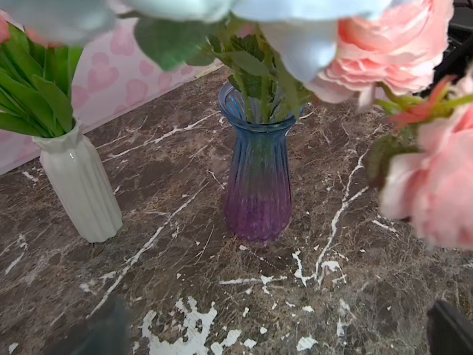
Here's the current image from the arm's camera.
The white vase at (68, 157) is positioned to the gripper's left.
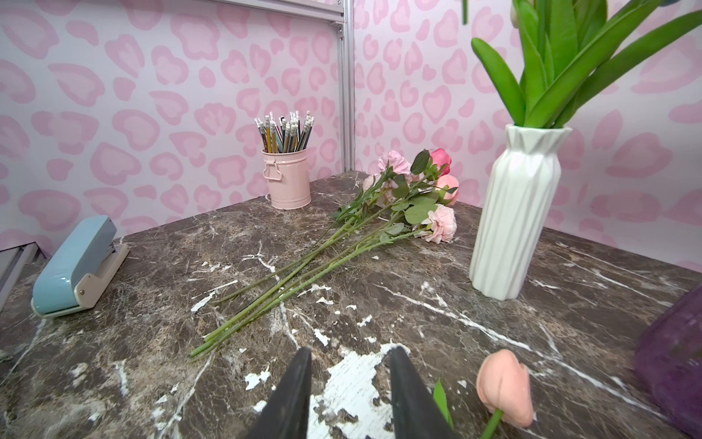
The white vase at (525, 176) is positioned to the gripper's right.
